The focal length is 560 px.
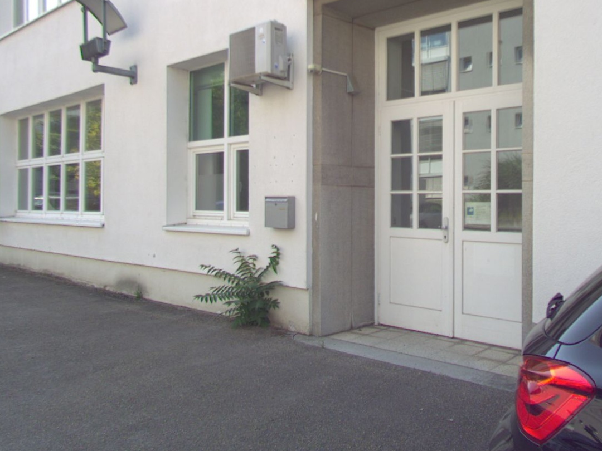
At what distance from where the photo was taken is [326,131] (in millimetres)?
5604

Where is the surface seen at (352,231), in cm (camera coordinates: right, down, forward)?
(54, 6, 584)

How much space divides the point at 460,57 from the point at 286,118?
187 cm

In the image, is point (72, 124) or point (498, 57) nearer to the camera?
point (498, 57)

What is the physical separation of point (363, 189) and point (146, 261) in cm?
350

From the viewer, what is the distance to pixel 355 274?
586 cm

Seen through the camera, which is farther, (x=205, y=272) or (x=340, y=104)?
(x=205, y=272)

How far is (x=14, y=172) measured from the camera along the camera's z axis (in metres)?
12.5

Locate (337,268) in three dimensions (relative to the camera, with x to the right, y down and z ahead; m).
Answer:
(0.38, 0.42, 5.74)

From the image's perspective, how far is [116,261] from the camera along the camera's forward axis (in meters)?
8.52

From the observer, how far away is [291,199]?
5721 millimetres

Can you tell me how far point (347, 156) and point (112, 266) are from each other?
457 cm

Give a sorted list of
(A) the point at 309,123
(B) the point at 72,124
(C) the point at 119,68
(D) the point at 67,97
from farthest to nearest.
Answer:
(B) the point at 72,124
(D) the point at 67,97
(C) the point at 119,68
(A) the point at 309,123

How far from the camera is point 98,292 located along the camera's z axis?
882cm

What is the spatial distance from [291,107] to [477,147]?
1927 mm

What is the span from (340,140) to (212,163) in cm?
273

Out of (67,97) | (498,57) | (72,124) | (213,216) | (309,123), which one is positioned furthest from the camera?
(72,124)

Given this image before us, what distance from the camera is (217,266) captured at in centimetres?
670

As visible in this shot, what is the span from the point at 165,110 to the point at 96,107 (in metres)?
3.30

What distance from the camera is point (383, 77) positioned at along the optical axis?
596cm

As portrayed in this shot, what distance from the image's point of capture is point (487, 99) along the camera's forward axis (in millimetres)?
5027

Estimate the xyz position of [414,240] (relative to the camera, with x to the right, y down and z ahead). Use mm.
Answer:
(1188, 150, 5711)

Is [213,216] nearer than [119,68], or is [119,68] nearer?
[213,216]
